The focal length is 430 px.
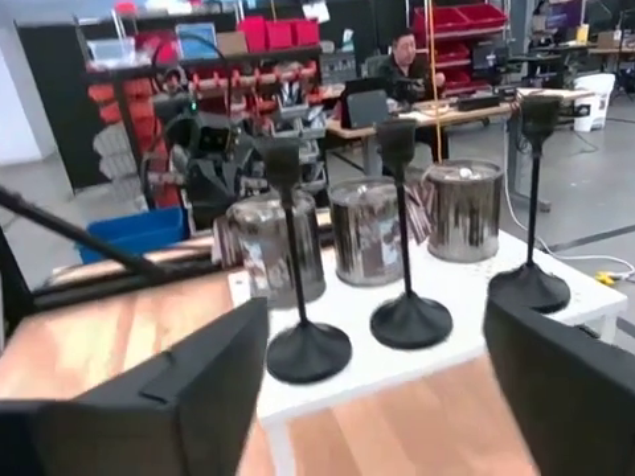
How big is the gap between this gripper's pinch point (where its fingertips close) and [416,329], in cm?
23.8

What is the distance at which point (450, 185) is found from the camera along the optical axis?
1.388 ft

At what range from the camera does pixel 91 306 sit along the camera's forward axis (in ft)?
2.426

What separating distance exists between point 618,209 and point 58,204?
4.460 m

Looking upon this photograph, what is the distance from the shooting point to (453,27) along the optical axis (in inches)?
162.07

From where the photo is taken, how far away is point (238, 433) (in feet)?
0.279

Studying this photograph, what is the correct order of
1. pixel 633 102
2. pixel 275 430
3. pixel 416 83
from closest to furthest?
pixel 275 430
pixel 416 83
pixel 633 102

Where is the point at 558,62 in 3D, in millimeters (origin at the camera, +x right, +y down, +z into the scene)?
(2411, -1751, 4174)

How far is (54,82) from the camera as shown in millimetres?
3711

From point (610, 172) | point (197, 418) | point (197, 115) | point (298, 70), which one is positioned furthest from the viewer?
point (610, 172)

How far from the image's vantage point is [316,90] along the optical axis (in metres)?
2.371

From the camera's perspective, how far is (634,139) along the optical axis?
170.07 inches

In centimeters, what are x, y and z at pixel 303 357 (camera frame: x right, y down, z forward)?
(-1.0, 8.8, 31.6)

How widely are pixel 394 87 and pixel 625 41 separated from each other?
4143mm

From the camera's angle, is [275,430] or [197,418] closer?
[197,418]

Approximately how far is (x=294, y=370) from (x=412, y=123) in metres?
0.193

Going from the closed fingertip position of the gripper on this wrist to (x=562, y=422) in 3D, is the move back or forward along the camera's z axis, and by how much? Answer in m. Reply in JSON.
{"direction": "back", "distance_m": 0.035}

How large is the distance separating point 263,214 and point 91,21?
4.183m

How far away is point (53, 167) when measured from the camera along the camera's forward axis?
497.3cm

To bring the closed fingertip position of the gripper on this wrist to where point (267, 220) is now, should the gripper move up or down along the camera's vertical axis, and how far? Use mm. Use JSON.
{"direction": "up", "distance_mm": 35}

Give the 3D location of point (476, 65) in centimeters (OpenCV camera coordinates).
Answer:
(153.6, -166.3, 406.9)

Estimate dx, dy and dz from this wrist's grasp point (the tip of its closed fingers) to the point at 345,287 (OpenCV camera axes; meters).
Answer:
(0.014, 0.031, 0.325)

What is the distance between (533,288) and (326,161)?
2.337m

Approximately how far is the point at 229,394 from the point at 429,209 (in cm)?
39.3

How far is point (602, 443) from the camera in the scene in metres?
0.064

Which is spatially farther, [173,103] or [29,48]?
[29,48]

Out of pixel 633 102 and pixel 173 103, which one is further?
pixel 633 102
